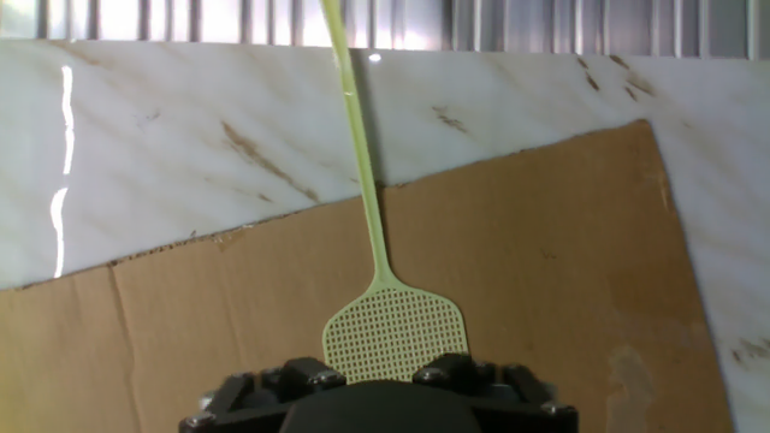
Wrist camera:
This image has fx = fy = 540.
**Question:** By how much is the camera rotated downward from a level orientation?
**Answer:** roughly 89 degrees

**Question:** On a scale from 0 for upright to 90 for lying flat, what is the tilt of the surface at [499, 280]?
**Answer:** roughly 89 degrees

